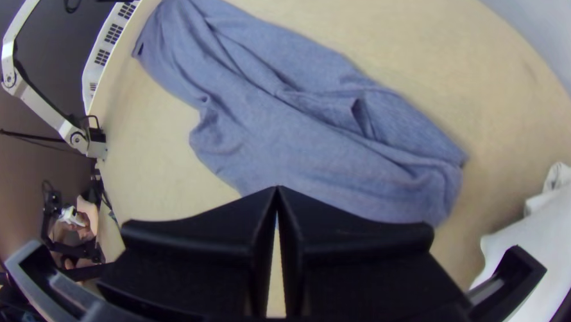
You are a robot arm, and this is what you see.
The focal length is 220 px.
Estimate, in the real 3D scene, the distance from the spot at pixel (106, 200) to the spot at pixel (314, 208).
63.5 cm
Tell me the distance from the camera to the spot at pixel (106, 200).
45.0 cm
Let me know the depth of the spot at pixel (432, 148).
16.9 cm
Of the spot at pixel (326, 15) and the spot at pixel (314, 208), which has the smaller depth?
the spot at pixel (314, 208)
Between the spot at pixel (340, 82) and the spot at pixel (180, 126), which is at greater depth?
the spot at pixel (180, 126)
